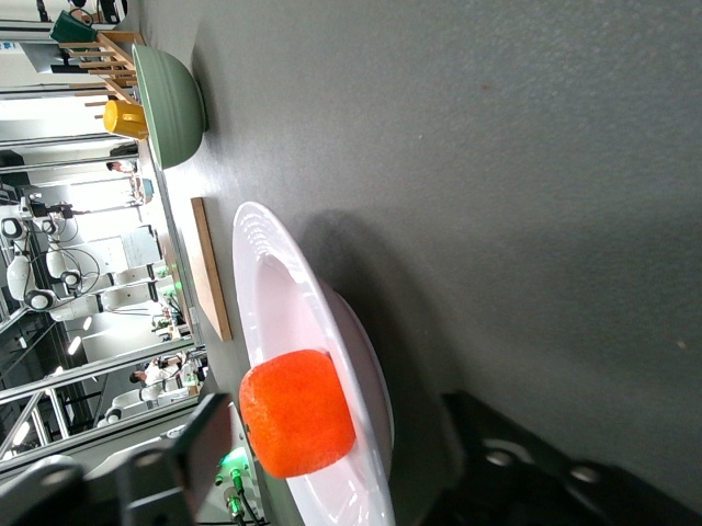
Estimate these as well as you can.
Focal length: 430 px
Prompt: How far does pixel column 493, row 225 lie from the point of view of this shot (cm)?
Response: 11.9 cm

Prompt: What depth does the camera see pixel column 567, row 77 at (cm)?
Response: 9.0 cm

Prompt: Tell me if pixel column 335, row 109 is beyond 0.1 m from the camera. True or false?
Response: true

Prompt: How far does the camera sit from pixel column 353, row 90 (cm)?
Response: 17.1 cm

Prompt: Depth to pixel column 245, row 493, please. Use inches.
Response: 29.9 in

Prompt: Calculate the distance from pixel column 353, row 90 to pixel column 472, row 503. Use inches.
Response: 5.8 in

